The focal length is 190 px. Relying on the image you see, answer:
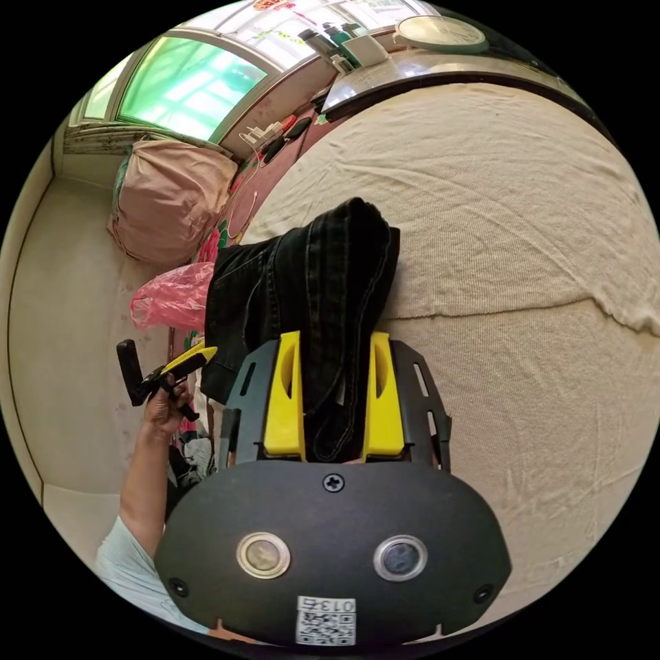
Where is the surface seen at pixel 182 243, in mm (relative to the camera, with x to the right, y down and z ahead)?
(-1316, -807, 1301)

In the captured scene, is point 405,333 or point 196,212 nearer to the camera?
point 405,333

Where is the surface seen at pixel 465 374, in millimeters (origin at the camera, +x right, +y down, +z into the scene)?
(144, 42, 175)

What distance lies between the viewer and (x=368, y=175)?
27.1 cm

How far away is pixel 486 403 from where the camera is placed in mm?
156

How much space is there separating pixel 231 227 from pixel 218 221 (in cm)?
41.3

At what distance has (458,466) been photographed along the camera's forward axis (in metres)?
0.160

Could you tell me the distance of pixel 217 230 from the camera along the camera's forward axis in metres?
1.118

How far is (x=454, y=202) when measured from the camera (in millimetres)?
189

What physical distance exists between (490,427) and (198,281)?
3.262ft

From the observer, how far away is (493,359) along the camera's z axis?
15.8cm

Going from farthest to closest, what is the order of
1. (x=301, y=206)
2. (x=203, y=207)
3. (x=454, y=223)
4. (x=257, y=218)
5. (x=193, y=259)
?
(x=193, y=259) > (x=203, y=207) > (x=257, y=218) > (x=301, y=206) > (x=454, y=223)

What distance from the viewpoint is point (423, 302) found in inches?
8.23

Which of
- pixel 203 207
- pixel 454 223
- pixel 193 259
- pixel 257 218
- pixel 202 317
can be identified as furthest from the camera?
pixel 193 259

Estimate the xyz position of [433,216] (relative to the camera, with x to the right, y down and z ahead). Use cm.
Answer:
(13.6, -15.6, 20.6)

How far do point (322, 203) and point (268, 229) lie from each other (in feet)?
0.569

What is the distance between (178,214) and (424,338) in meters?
1.848

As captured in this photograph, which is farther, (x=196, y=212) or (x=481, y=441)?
(x=196, y=212)

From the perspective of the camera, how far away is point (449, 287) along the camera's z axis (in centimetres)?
19.3

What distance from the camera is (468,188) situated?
0.572 ft

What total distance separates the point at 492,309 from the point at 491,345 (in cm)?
3.9

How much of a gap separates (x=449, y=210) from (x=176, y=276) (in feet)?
3.103

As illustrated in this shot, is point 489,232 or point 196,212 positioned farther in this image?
point 196,212
